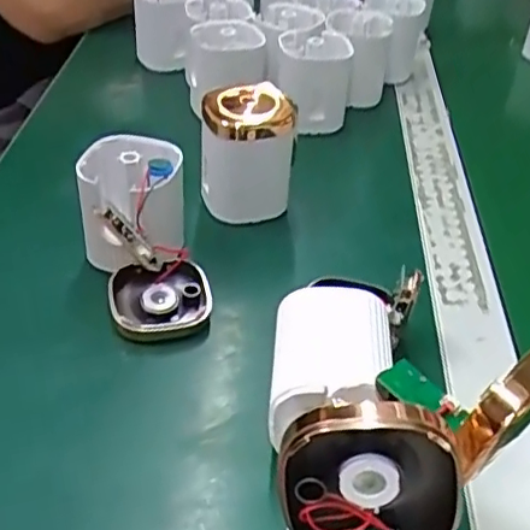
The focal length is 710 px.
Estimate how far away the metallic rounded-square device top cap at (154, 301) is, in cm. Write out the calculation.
Edge pixels: (108, 301), (212, 301)
Physical span ≈ 5.8 cm
Span in pixels = 212 - 108 = 104 px
Depth = focal length · physical span / span in pixels = 710 · 5.8 / 104 = 39.6 cm
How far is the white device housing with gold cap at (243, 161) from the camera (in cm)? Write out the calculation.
Edge pixels: (249, 84), (249, 224)
Physical span ≈ 9.1 cm
Span in pixels = 224 - 84 = 140 px
Depth = focal length · physical span / span in pixels = 710 · 9.1 / 140 = 46.1 cm
